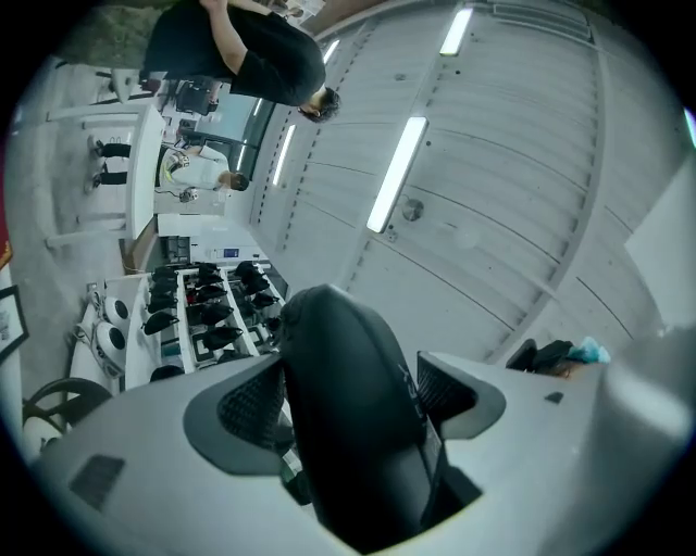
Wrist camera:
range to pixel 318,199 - 8.5 feet
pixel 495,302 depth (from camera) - 4.1 feet
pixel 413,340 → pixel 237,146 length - 18.3 feet
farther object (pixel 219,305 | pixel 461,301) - Pixel 461,301
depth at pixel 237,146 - 9.9 feet
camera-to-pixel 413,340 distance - 5.9 feet
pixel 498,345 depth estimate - 4.0 feet
